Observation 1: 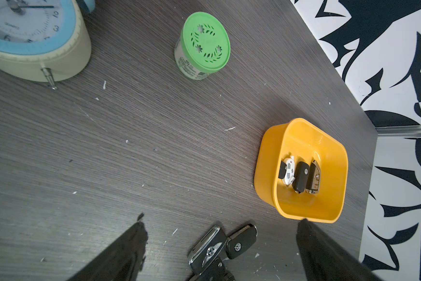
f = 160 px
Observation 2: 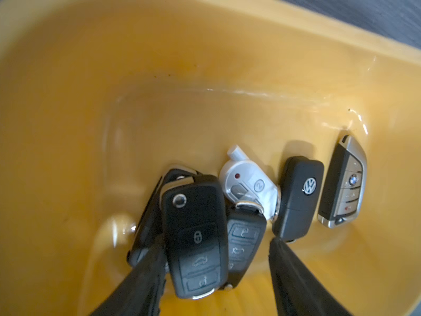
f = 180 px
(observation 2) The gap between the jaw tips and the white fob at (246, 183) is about 4 cm.
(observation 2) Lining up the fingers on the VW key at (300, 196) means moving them 6 cm right and 0 cm up.
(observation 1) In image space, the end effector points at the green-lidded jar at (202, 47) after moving up.
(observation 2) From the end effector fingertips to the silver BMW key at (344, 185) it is 12 cm.
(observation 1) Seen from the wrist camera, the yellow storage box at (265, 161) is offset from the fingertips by 8 cm right.
